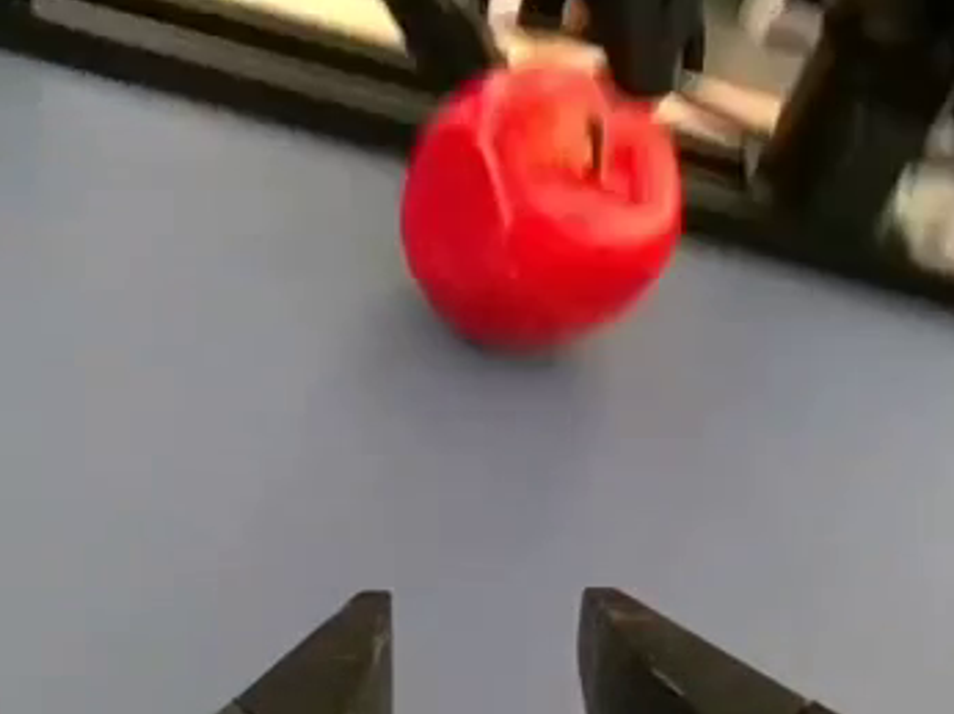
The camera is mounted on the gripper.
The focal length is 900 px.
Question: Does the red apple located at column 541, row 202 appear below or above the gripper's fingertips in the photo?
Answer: Above

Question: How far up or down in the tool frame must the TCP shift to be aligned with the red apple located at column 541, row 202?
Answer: 0.040 metres up

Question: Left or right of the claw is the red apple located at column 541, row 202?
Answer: Right

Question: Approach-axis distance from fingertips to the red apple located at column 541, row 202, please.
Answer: 0.153 metres

